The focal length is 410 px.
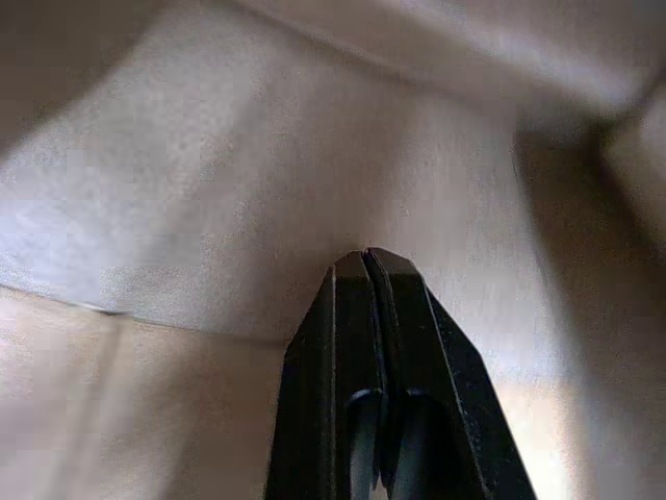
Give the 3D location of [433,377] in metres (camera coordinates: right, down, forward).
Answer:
(0.015, 0.019, 0.060)

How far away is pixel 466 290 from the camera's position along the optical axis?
0.344 ft

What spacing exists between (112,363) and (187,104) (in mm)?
65

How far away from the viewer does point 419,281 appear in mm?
76

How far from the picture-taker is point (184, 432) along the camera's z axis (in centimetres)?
8.1

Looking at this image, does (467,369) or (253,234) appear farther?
(253,234)

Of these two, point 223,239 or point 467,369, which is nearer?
point 467,369

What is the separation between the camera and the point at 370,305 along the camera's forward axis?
0.230 ft

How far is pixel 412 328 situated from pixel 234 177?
0.058 m

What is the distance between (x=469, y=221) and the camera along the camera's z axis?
11.5cm

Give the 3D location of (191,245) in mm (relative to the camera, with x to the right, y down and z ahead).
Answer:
(-30, -1, 91)

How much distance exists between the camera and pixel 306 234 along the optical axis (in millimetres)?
102

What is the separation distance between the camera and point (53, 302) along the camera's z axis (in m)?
0.091

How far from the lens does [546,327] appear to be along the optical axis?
0.107 metres

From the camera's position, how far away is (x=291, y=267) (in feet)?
0.323

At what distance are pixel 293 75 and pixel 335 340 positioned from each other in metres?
0.085

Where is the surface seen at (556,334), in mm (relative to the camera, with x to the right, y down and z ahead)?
(59, 23, 107)

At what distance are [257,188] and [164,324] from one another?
38 mm

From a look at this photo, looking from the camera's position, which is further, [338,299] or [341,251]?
[341,251]

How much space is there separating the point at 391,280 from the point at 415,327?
0.037 feet
